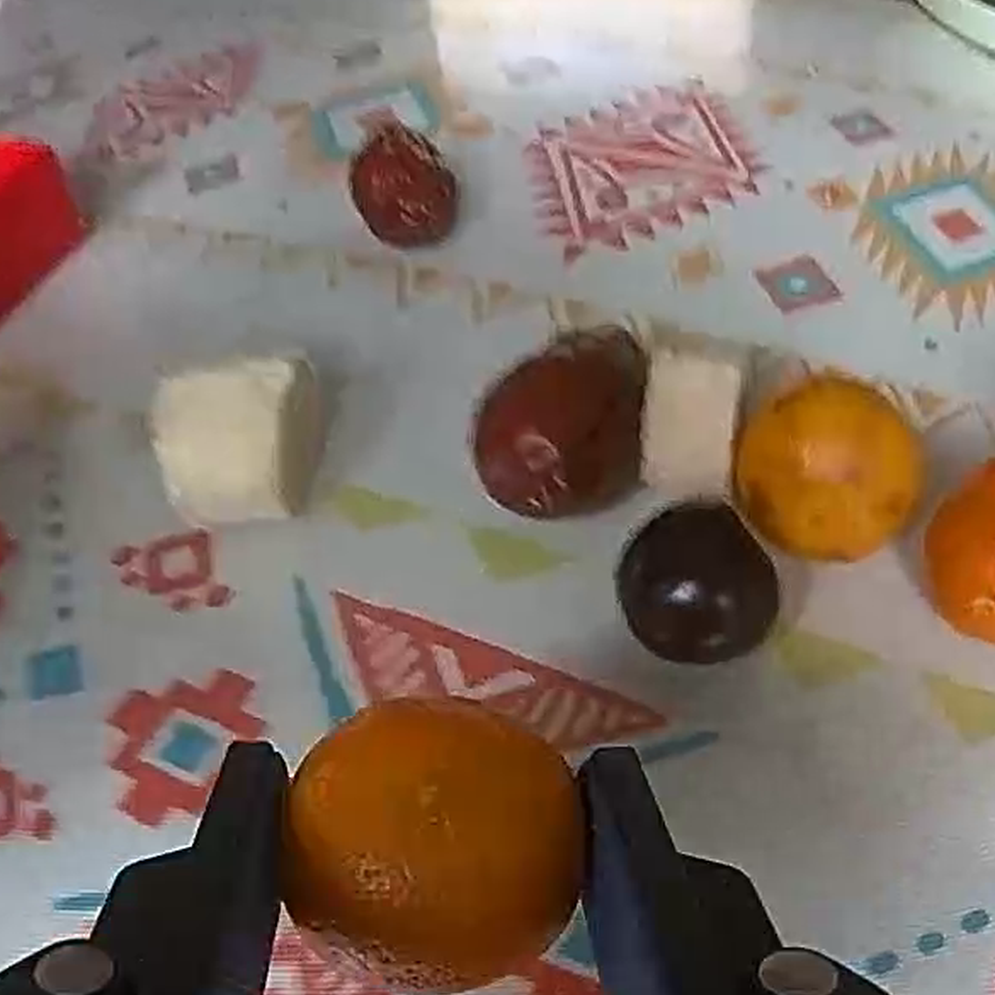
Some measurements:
Question: How wide is the dark plum from the gripper's point of view?
Answer: Around 25 mm.

Question: Is the orange nearer the camera than the dark plum, or is it the reverse?
Answer: The orange.

